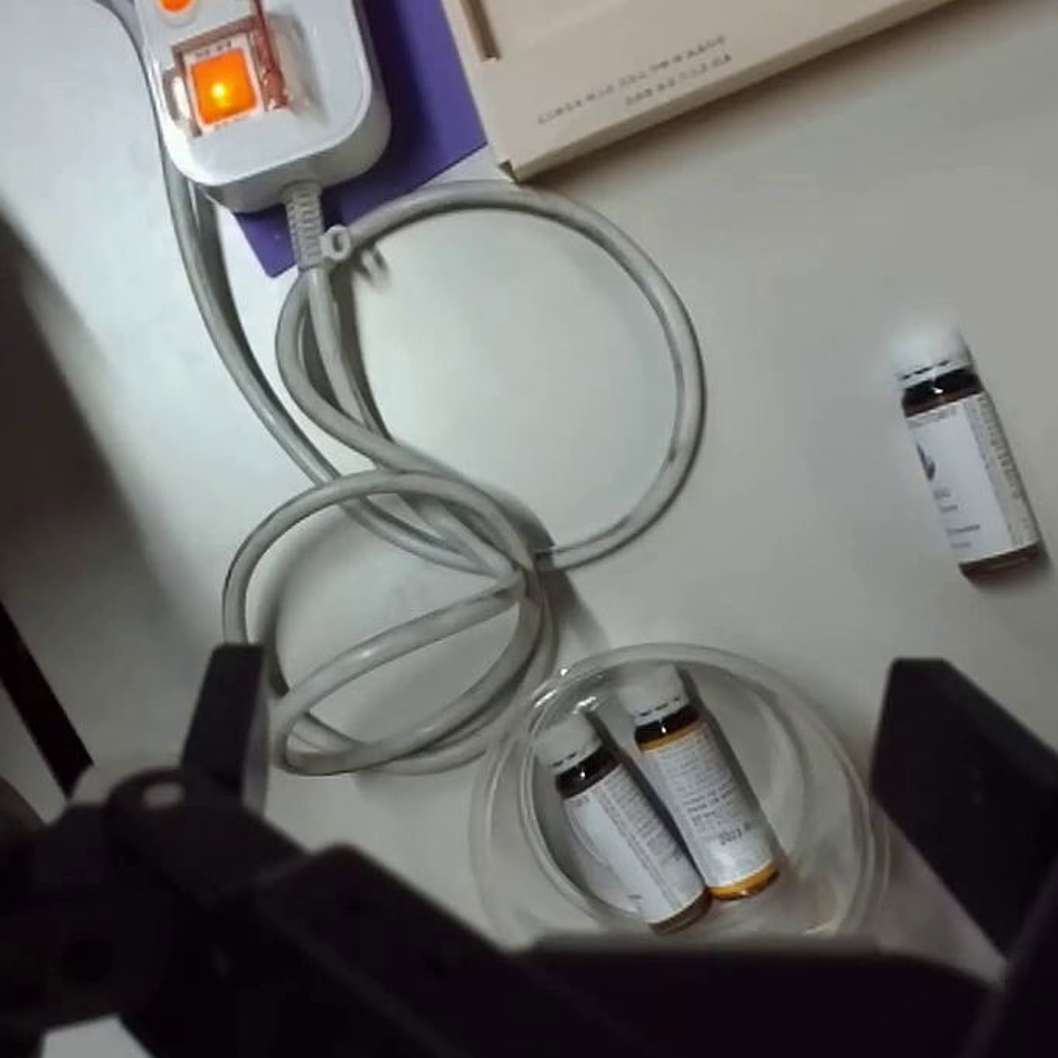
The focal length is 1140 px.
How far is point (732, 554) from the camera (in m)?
0.39
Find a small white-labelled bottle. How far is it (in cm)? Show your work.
Pixel: (618, 824)
Opposite edges: (553, 727), (685, 925)
Span in pixels = sqrt((685 - 553)^2 + (925 - 727)^2) = 238 px
Actual span ≈ 7.9 cm
Distance from the camera = focal length * actual span / span in pixels = 1140 * 7.9 / 238 = 37.8 cm
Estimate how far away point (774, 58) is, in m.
0.36
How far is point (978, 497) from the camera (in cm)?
35.5
